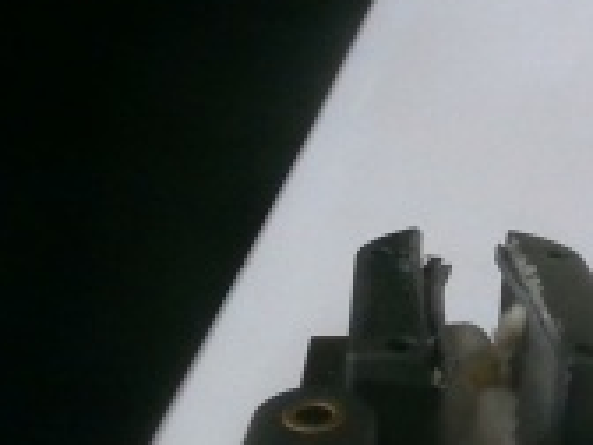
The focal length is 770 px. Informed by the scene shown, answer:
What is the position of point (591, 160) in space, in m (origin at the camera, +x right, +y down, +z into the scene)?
(0.108, -0.023, 0.272)

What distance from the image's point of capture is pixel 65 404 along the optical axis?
3.307 feet

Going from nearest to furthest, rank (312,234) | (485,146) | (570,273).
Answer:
(570,273) → (485,146) → (312,234)

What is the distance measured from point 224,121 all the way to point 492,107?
2.213 ft

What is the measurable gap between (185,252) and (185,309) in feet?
0.243

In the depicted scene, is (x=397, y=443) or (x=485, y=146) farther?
(x=485, y=146)

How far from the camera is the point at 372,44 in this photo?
1.606ft

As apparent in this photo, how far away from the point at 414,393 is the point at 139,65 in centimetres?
93.3

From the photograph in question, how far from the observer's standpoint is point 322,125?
496 mm

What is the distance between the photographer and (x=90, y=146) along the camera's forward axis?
0.970m

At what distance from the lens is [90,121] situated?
96.6 cm

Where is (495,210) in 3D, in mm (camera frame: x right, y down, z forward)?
(82, -5, 308)

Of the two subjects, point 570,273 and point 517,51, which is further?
point 517,51

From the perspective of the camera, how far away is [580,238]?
260 mm

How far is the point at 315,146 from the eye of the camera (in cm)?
49.2

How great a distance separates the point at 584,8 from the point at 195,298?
0.761 metres

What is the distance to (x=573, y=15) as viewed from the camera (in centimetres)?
32.1
